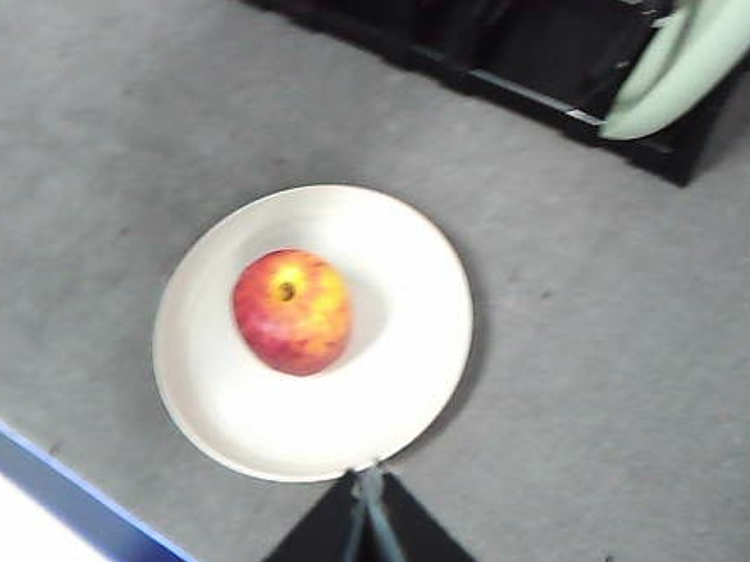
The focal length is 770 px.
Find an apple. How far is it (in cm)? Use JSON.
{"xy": [291, 298], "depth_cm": 44.3}
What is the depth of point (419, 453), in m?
0.470
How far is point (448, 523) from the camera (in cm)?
45.2
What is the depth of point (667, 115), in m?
0.418
